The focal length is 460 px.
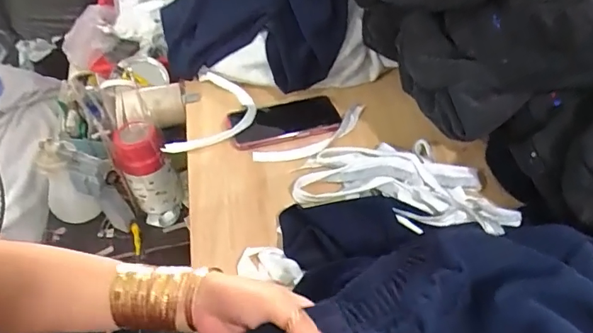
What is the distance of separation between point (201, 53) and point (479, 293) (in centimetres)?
55.5

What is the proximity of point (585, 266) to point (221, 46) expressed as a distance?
556mm

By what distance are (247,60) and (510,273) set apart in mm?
517

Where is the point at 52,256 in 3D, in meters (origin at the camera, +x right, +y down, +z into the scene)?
(-0.195, 0.072, 0.371)

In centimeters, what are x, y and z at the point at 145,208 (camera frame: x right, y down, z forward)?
(-33.1, 9.3, 102.0)

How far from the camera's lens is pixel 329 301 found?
1.126 feet

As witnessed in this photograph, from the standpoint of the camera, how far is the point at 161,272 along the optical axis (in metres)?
0.380

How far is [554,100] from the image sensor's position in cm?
52.1

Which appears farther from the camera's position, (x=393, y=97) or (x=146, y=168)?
(x=146, y=168)

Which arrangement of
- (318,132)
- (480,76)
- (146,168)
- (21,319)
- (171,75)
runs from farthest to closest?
(171,75)
(146,168)
(318,132)
(480,76)
(21,319)

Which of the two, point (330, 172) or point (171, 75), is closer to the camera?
point (330, 172)

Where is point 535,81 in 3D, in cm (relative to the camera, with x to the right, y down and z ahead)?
(25.4, -9.1, 49.4)

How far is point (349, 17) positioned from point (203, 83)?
262mm

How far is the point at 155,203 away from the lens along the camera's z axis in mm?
1014

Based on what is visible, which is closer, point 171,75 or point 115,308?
point 115,308

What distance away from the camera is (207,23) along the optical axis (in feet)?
2.817

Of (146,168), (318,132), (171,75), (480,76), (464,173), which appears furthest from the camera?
(171,75)

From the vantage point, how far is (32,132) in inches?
52.77

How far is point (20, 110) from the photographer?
1.329 meters

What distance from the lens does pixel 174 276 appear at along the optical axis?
0.376 meters

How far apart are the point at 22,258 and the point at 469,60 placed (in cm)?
46.9

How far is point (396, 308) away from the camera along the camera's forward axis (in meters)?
0.332

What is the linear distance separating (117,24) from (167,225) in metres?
0.614
